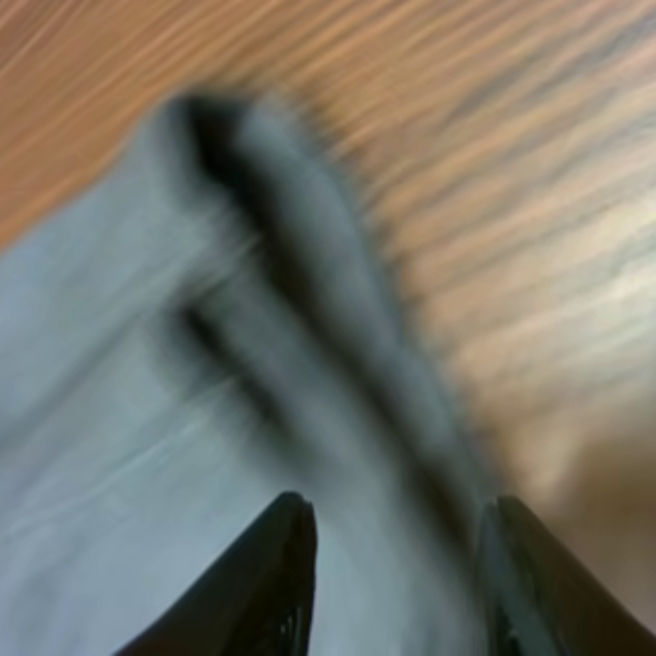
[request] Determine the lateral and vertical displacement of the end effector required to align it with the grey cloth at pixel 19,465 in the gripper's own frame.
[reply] left 0.120 m, down 0.067 m
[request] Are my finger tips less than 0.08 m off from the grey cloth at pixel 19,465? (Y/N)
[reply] N
